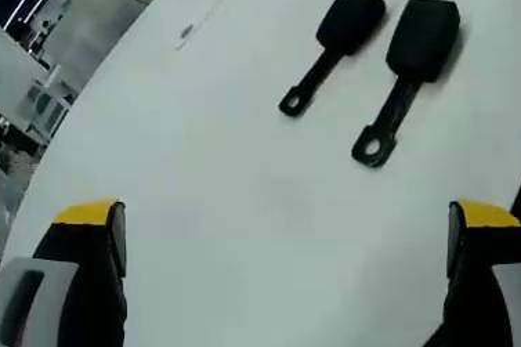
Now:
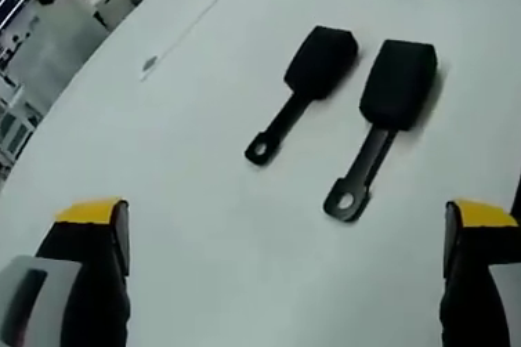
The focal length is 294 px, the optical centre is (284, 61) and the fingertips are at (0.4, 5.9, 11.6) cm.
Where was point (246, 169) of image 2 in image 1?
[280, 120]
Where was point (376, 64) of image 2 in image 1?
[401, 20]
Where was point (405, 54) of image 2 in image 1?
[429, 11]
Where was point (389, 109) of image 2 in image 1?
[413, 62]
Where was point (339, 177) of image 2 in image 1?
[367, 125]
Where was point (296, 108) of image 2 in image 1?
[327, 64]
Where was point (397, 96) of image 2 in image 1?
[422, 50]
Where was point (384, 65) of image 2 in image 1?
[409, 21]
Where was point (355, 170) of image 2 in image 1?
[382, 118]
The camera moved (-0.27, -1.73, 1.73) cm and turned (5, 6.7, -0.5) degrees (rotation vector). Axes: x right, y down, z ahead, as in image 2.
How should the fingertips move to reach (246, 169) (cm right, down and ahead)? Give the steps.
In image 1: (280, 120)
Lens distortion: too large to triangulate
Depth: about 26.6 cm
Right of the camera: about -3.6 cm
Down from the camera: about 10.3 cm
From the fingertips = (right, down, depth) - fingertips = (-3.6, 10.3, 26.6) - (0.4, 5.9, 11.6) = (-4.0, 4.4, 15.0) cm
Between the fingers? no
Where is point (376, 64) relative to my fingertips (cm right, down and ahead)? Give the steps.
In image 1: (401, 20)
Lens distortion: too large to triangulate
Depth: about 24.4 cm
Right of the camera: about 7.9 cm
Down from the camera: about 0.3 cm
From the fingertips = (right, down, depth) - fingertips = (7.9, 0.3, 24.4) - (0.4, 5.9, 11.6) = (7.5, -5.6, 12.8) cm
Between the fingers? no
